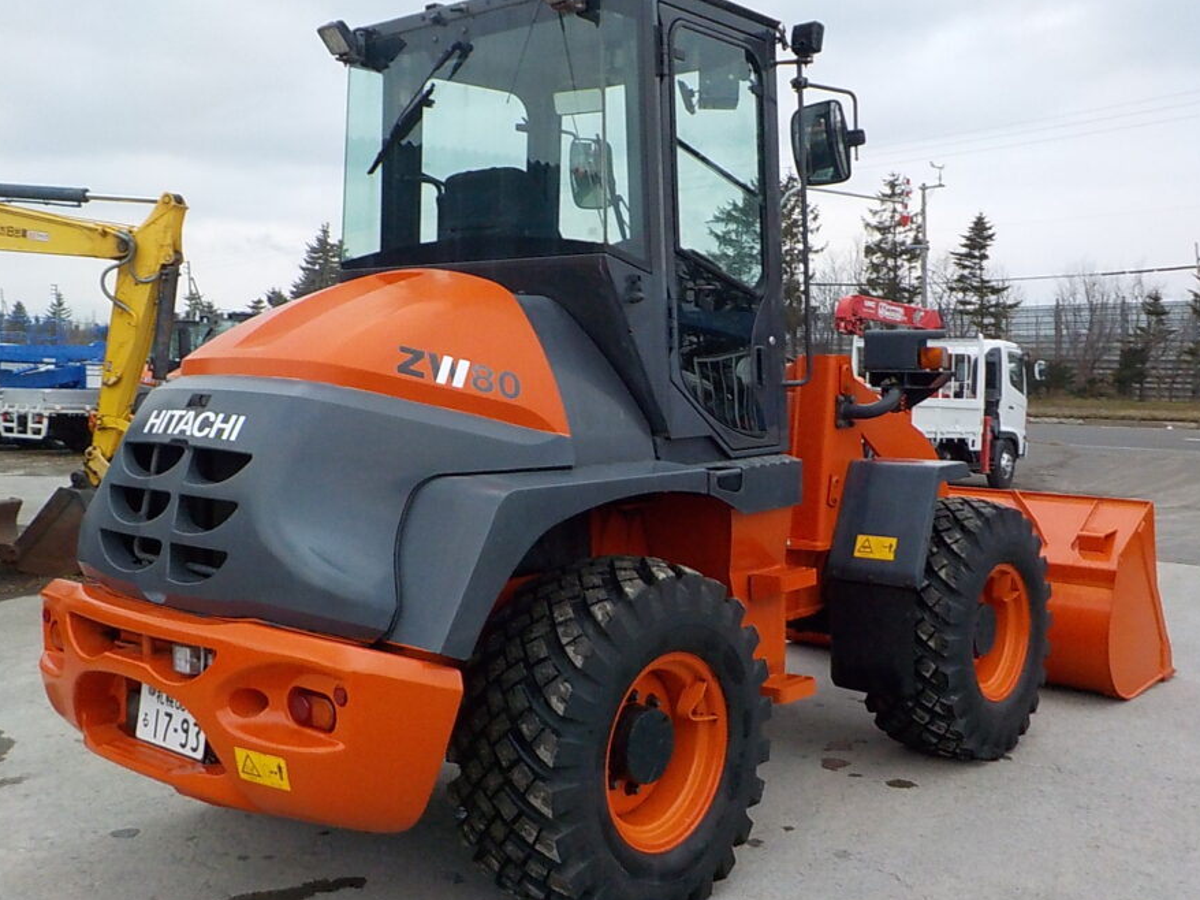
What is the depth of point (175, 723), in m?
3.129
